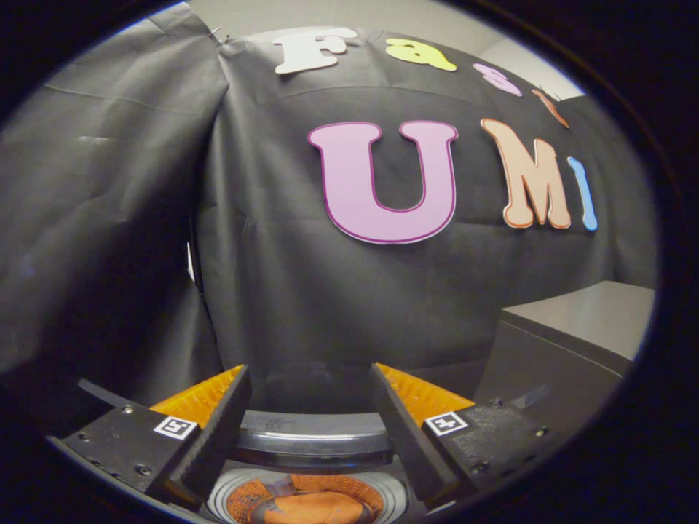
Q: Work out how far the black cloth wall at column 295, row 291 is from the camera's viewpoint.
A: roughly 13.5 in
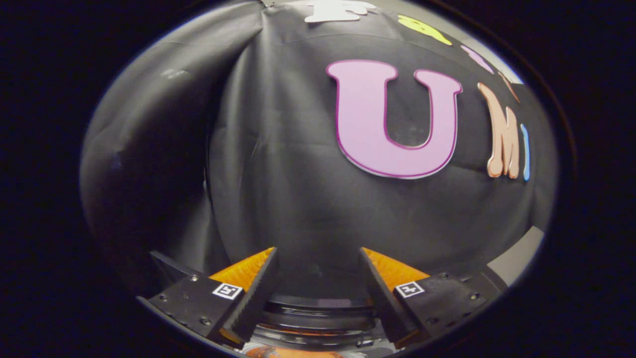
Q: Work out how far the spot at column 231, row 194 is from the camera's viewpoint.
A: roughly 11.6 in
